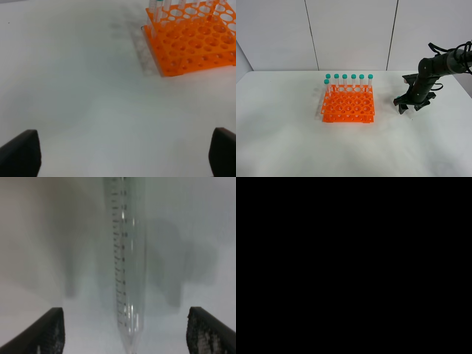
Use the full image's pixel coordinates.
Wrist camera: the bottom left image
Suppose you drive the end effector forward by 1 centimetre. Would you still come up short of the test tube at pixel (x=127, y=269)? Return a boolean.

True

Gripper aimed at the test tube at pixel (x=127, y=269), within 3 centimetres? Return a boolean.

True

